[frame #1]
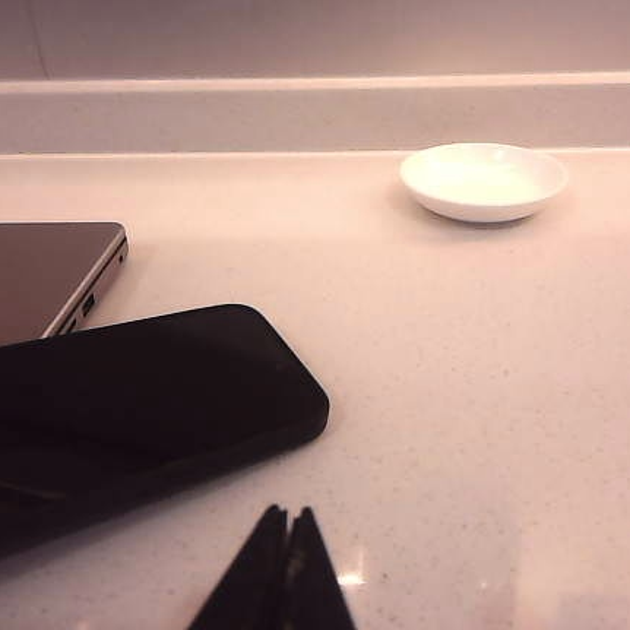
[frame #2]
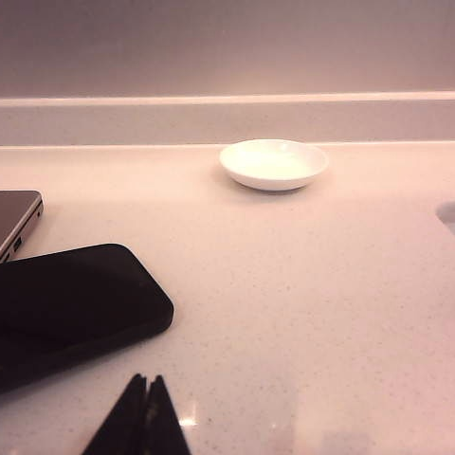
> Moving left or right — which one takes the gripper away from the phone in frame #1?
right
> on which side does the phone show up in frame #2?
left
